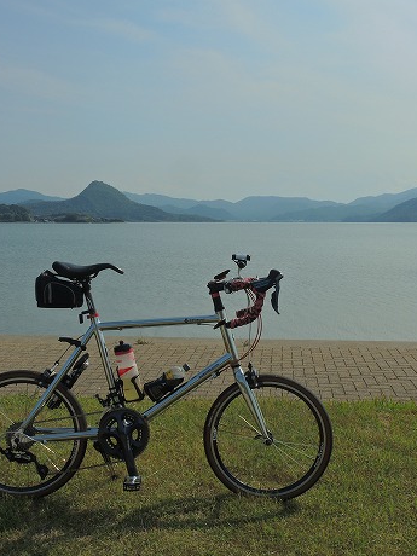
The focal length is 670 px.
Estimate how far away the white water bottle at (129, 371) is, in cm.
378.5
